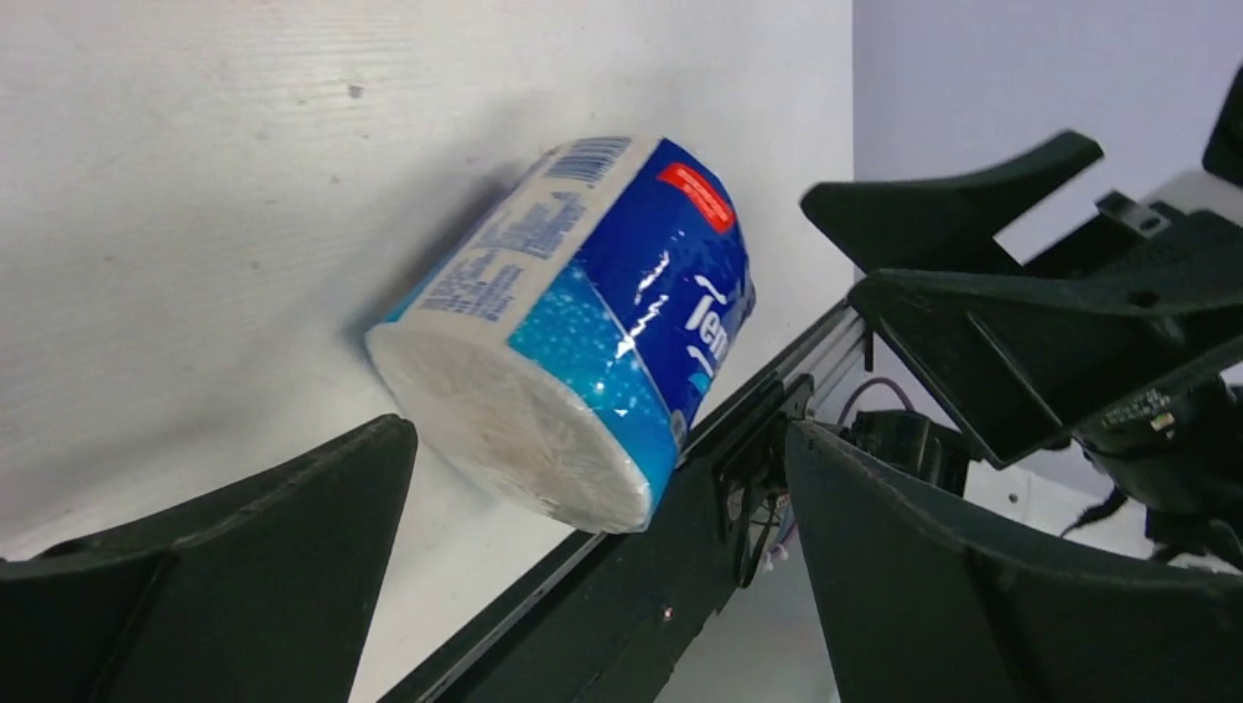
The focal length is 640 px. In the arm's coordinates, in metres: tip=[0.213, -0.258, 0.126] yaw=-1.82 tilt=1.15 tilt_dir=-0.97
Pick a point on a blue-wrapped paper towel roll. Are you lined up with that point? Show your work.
Blue-wrapped paper towel roll: at (550, 350)
Spot straight below the gripper: (321, 381)
Error right in the picture ≈ 0.016 m
Error up in the picture ≈ 0.015 m
Picture right, in the arm's axes = (cos(yaw), sin(yaw)) = (cos(-1.82), sin(-1.82)) = (-0.247, -0.969)
Picture up, in the arm's axes = (-sin(yaw), cos(yaw)) = (0.969, -0.247)
Move = error right × picture right + error up × picture up = 0.016 × (-0.247, -0.969) + 0.015 × (0.969, -0.247) = (0.011, -0.019) m
Target = tip + move = (0.213, -0.258) + (0.011, -0.019) = (0.224, -0.277) m
Length of the move = √(0.011² + (-0.019)²) = 0.022 m
Lined up (within 0.02 m)? 0.022 ≥ 0.02, so no
